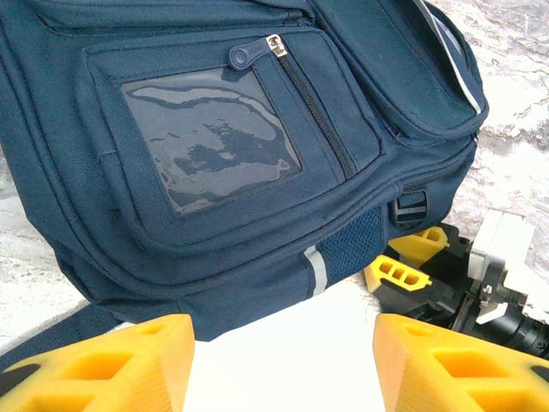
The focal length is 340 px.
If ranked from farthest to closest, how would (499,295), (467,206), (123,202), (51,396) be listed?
(467,206) → (499,295) → (123,202) → (51,396)

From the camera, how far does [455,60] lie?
286 millimetres

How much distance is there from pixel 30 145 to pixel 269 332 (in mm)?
215

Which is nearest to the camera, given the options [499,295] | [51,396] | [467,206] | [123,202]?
[51,396]

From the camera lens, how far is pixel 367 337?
1.012 feet

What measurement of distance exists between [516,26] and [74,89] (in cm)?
69.1

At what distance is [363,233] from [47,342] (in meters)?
0.231

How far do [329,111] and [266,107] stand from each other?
0.138 feet

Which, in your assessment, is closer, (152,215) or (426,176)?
(152,215)

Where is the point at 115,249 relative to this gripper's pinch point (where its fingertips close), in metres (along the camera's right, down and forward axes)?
(-0.080, -0.013, 0.073)

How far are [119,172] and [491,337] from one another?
254 millimetres

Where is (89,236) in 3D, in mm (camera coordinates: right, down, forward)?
(-91, 15, 166)

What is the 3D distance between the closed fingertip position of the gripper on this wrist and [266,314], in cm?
13.0

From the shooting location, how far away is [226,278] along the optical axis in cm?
18.5

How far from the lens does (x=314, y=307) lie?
0.987 ft

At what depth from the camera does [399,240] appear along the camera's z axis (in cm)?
28.6

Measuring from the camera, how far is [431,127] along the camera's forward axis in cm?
23.5

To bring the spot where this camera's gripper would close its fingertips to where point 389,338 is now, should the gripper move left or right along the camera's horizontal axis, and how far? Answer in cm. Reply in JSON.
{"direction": "right", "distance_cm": 2.6}

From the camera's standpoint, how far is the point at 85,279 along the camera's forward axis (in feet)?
0.608

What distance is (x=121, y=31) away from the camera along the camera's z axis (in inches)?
7.97

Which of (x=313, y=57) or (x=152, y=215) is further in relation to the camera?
(x=313, y=57)

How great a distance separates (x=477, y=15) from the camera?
1.762ft

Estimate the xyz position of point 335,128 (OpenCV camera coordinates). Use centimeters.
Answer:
(4.1, -5.0, 21.6)

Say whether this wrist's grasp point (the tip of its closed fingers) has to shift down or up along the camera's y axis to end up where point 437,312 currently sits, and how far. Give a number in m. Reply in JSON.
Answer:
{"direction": "down", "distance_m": 0.044}

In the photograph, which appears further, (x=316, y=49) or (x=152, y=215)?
(x=316, y=49)

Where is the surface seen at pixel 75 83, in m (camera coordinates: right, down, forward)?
(-0.106, -0.066, 0.179)

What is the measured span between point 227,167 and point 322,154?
6.0cm
